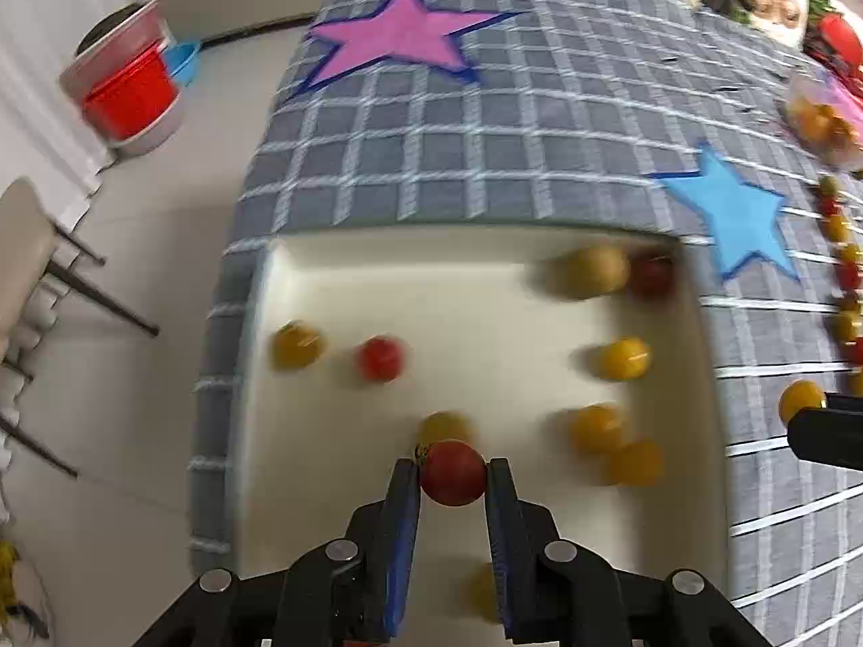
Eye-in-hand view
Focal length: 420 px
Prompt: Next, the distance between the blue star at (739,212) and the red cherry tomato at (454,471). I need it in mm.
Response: 263 mm

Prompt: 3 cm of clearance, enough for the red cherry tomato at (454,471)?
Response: yes

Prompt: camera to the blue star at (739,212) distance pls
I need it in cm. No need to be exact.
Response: 23 cm

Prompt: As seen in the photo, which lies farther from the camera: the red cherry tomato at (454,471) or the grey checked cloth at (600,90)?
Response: the grey checked cloth

